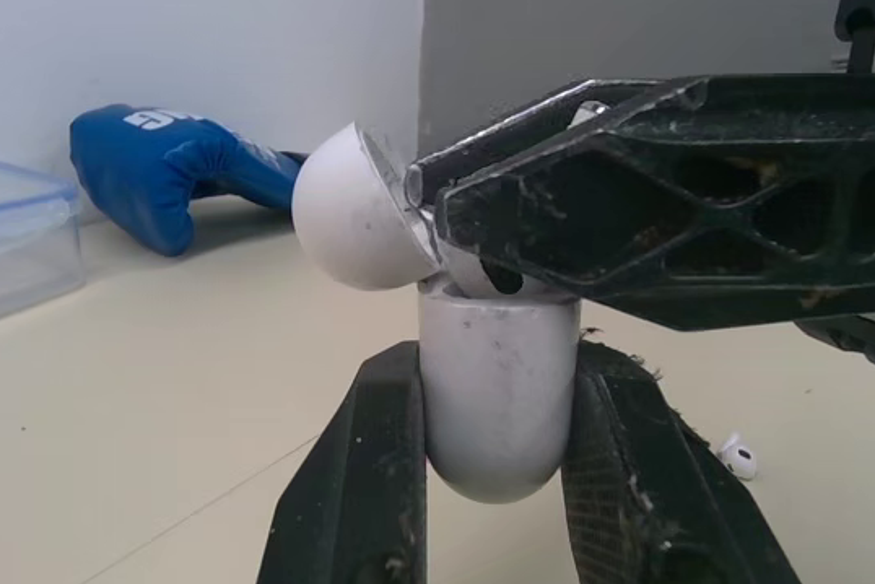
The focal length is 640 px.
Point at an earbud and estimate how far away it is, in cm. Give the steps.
Pixel: (735, 453)
Edges: (726, 444), (756, 473)
Apparent size = √((756 − 726)² + (473 − 444)²) = 42 px
Actual size ≈ 1.8 cm
Distance from the camera = focal length × actual size / apparent size = 640 × 1.8 / 42 = 27.4 cm
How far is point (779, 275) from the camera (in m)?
0.064
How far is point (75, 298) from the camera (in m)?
0.453
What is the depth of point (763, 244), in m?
0.062
